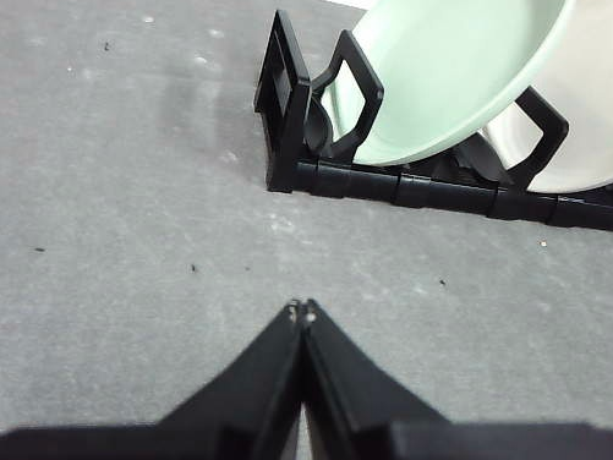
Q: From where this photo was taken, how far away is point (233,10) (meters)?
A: It's roughly 0.600 m from the lens.
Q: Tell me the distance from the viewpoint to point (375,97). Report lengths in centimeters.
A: Somewhere near 34.7 cm.
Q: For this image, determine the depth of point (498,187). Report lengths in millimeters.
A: Roughly 399 mm from the viewpoint.
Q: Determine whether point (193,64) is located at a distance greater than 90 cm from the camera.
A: no
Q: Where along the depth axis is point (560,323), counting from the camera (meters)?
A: Point (560,323) sits about 0.329 m away.
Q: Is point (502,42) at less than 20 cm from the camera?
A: no
